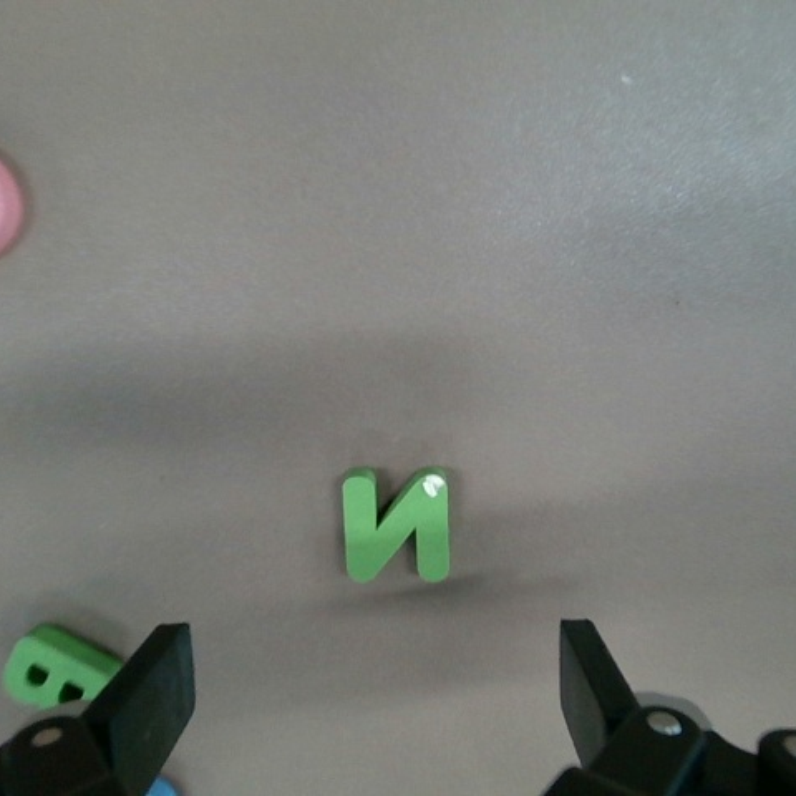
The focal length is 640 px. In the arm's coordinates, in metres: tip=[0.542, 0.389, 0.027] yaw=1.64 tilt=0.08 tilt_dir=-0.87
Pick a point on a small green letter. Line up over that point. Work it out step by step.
Small green letter: pixel (417, 513)
Going straight down, the gripper lands at: (388, 583)
Error right in the picture: about 0.009 m
Error up in the picture: about 0.025 m
Picture right, in the arm's axes = (cos(yaw), sin(yaw)) = (cos(1.64), sin(1.64)) = (-0.069, 0.998)
Picture up, in the arm's axes = (-sin(yaw), cos(yaw)) = (-0.998, -0.069)
Move = error right * picture right + error up * picture up = 0.009 * (-0.069, 0.998) + 0.025 * (-0.998, -0.069) = (-0.026, 0.007) m
Target = tip + move = (0.542, 0.389) + (-0.026, 0.007) = (0.516, 0.396) m
Distance to move = sqrt((-0.026)^2 + 0.007^2) = 0.027 m
Lined up to begin with (within 0.02 m)? 0.027 >= 0.02, so no
